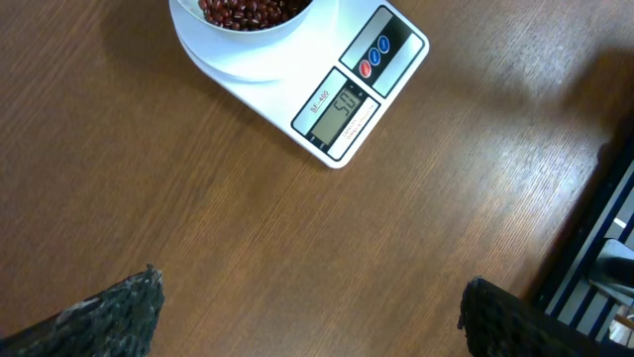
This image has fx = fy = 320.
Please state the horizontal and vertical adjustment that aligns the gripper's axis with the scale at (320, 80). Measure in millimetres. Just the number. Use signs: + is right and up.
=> 3, 24
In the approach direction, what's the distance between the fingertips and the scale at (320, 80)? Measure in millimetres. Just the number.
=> 226
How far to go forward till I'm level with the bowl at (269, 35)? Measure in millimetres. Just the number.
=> 189
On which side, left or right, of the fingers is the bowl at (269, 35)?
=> left
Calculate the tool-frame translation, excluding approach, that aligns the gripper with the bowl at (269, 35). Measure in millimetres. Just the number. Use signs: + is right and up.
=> -35, 63
